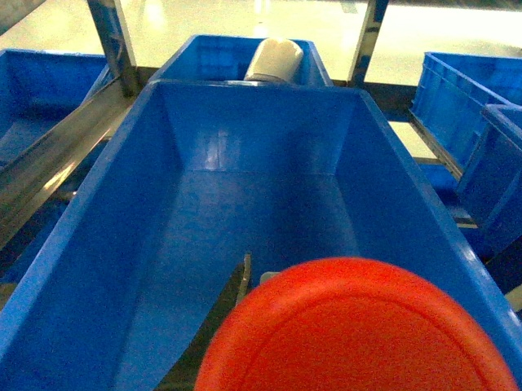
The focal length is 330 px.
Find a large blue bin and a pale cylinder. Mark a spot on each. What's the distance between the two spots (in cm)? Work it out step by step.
Large blue bin: pixel (107, 203), depth ≈ 33.2 cm
Pale cylinder: pixel (274, 59), depth ≈ 81.1 cm
Gap in the image plane ≈ 39.9 cm
Depth gap = 81.1 − 33.2 = 47.9 cm
Distance = √(gap in the image plane² + depth gap²) = √(39.9² + 47.9²) = 62.3 cm
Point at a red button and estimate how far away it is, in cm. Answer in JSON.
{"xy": [359, 329], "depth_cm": 9.1}
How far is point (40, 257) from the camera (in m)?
0.246
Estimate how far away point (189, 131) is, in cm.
57.5
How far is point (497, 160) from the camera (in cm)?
51.9
